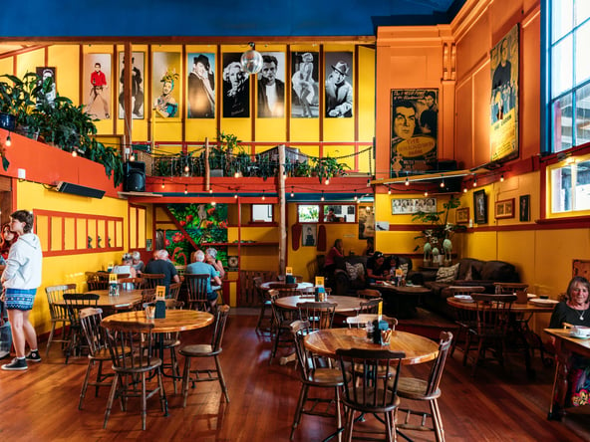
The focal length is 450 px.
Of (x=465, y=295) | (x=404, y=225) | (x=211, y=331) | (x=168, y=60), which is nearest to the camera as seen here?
(x=465, y=295)

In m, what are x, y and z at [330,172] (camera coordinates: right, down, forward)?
(0.78, -1.07, 10.04)

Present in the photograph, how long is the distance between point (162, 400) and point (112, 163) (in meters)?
5.88

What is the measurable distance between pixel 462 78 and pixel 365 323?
297 inches

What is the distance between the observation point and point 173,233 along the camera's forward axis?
11.8 metres

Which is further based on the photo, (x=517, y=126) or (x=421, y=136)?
(x=421, y=136)

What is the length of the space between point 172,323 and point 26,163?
3.79 metres

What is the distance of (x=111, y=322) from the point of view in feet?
12.8

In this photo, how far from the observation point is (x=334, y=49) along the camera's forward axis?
1428cm

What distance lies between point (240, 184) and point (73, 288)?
4.54 meters

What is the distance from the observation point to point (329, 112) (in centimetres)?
1420

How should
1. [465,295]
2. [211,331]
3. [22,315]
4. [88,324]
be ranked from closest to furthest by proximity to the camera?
1. [88,324]
2. [22,315]
3. [465,295]
4. [211,331]

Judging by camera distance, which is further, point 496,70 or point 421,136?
point 421,136

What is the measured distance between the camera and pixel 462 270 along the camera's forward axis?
8.55 m

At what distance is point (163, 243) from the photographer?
38.6ft

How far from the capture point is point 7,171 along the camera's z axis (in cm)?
581

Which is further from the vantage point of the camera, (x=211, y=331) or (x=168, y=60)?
(x=168, y=60)

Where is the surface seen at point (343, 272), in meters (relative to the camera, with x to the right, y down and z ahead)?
(1.04, 1.10, 9.72)

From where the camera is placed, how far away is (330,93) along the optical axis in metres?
14.2

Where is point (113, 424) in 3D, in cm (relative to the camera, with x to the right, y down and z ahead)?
(-154, 172, 377)

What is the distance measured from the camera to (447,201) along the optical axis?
400 inches

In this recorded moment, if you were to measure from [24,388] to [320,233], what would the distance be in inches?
318

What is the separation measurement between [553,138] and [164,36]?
7.35 m
